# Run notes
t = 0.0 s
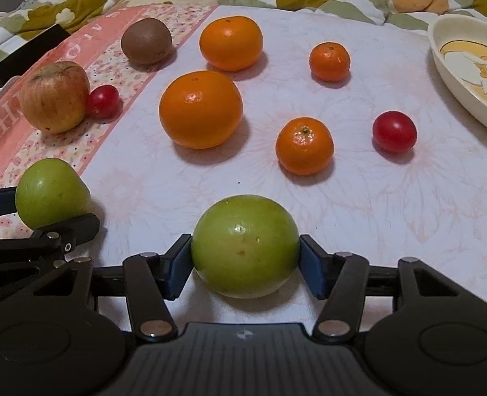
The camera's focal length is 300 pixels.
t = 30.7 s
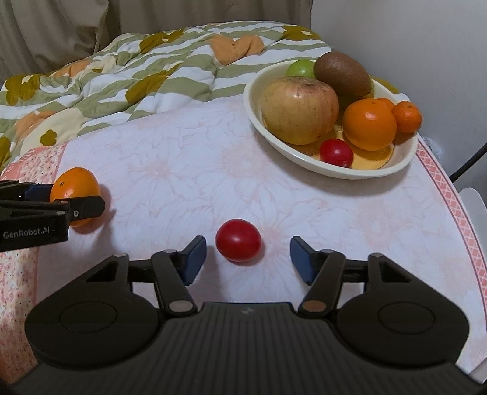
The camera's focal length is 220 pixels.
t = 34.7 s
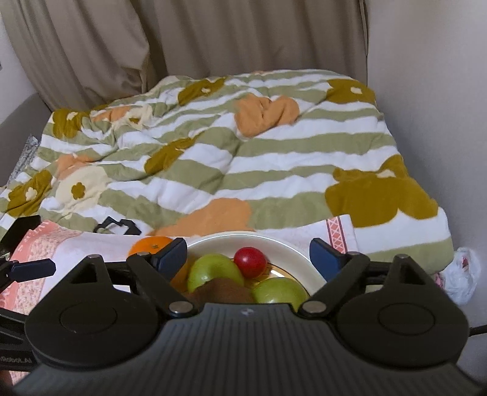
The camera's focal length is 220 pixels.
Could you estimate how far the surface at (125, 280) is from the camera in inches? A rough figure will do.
About 3 in

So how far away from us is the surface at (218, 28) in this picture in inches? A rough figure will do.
About 38 in

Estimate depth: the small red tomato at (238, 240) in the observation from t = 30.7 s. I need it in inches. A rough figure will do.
About 6 in

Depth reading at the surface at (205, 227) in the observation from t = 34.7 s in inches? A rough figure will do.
About 17 in

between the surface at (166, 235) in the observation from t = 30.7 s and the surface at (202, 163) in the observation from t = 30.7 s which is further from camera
The surface at (202, 163) in the observation from t = 30.7 s

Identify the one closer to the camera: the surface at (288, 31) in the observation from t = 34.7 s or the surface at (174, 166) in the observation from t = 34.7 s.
The surface at (174, 166) in the observation from t = 34.7 s

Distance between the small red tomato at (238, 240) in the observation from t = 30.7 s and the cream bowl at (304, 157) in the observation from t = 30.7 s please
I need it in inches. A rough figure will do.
About 3 in

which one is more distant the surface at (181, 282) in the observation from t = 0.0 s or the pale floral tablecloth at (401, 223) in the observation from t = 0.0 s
The pale floral tablecloth at (401, 223) in the observation from t = 0.0 s

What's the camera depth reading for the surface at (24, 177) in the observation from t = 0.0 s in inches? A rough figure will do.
About 6 in

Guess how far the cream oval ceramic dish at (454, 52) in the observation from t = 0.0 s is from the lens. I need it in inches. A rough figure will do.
About 9 in

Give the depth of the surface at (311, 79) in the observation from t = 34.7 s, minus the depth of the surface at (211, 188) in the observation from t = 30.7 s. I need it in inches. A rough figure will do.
26 in

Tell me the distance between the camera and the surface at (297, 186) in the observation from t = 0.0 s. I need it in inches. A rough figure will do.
About 8 in

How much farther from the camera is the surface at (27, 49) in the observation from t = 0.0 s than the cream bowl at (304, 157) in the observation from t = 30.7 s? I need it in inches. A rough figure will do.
16 in

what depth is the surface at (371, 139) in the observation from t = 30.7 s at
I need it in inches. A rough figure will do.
About 7 in

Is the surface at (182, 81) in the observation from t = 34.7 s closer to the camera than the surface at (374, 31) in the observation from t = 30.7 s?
Nope

